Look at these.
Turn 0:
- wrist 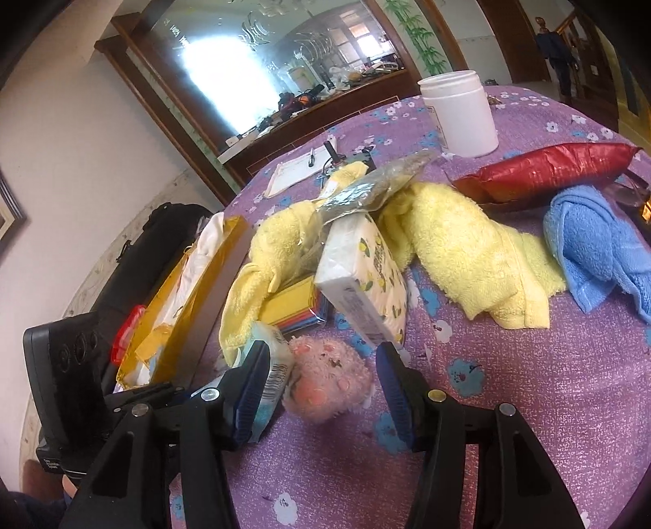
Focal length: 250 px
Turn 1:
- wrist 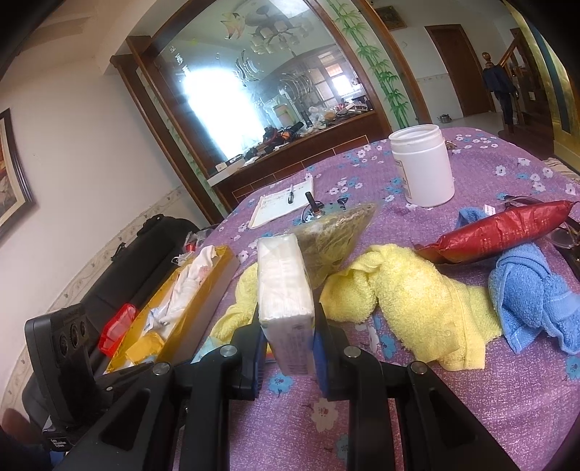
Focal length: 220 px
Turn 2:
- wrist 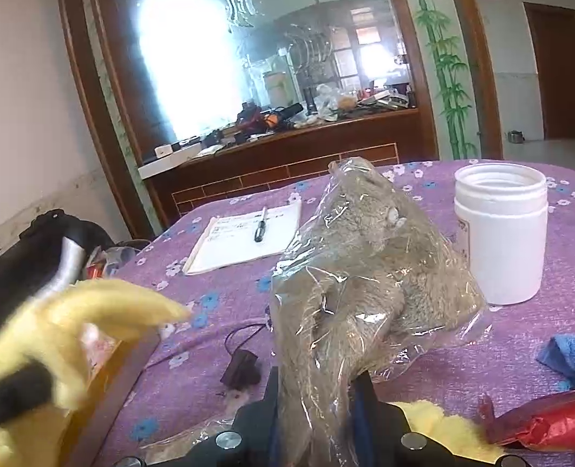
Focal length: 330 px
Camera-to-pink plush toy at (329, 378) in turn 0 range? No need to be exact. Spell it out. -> five inches
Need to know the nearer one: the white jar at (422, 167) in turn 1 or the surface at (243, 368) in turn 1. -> the surface at (243, 368) in turn 1
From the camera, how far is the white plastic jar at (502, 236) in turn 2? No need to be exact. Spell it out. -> nine inches
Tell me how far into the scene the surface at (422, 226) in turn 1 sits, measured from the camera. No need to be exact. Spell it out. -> ten inches
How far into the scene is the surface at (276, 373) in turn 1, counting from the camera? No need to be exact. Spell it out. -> seven inches
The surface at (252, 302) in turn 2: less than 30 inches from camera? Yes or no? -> yes
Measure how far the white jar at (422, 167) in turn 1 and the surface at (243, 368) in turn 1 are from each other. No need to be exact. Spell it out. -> twelve inches
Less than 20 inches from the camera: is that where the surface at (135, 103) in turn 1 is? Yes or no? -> no
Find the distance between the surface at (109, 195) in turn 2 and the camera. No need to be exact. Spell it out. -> seventy-one inches
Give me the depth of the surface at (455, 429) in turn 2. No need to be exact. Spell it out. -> four inches
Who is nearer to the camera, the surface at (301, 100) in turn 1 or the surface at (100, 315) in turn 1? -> the surface at (100, 315) in turn 1
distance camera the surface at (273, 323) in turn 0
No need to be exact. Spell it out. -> eight inches
